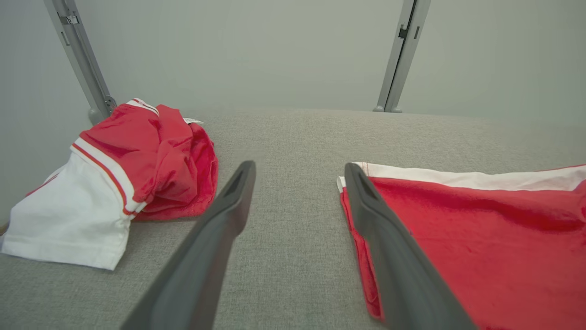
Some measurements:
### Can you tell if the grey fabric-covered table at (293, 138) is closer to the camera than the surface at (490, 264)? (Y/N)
N

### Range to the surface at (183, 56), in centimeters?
Around 70.5 cm.

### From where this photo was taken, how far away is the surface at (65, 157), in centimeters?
Somewhere near 57.7 cm.

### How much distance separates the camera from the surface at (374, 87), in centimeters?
The depth is 76.0 cm.

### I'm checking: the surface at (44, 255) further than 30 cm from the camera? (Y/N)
N

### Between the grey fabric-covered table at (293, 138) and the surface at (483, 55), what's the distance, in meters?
It comes to 0.760 m.

